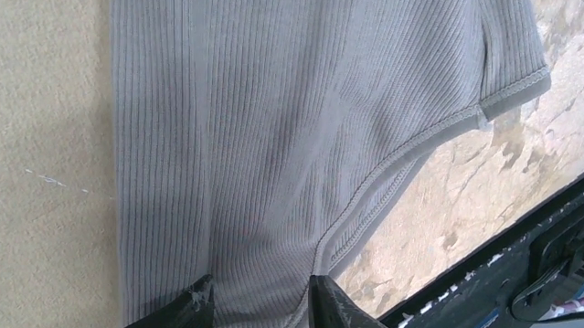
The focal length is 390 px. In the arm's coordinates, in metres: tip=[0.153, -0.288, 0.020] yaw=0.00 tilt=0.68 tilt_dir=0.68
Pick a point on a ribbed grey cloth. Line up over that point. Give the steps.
Ribbed grey cloth: at (293, 95)
Going straight down, the gripper lands at: (252, 267)
Offset right in the picture ≈ 0.017 m
Offset up in the picture ≈ 0.066 m
Picture right, in the arm's axes = (cos(yaw), sin(yaw)) = (cos(0.00), sin(0.00)) = (1.000, 0.000)
Picture up, in the arm's axes = (-sin(yaw), cos(yaw)) = (0.000, 1.000)
Move = offset right × picture right + offset up × picture up = 0.017 × (1.000, 0.000) + 0.066 × (0.000, 1.000) = (0.017, 0.066) m
Goal = tip + move = (0.153, -0.288) + (0.017, 0.066) = (0.170, -0.222) m
Length of the move = √(0.017² + 0.066²) = 0.068 m
Lined up before the move (within 0.02 m)? 0.068 ≥ 0.02, so no
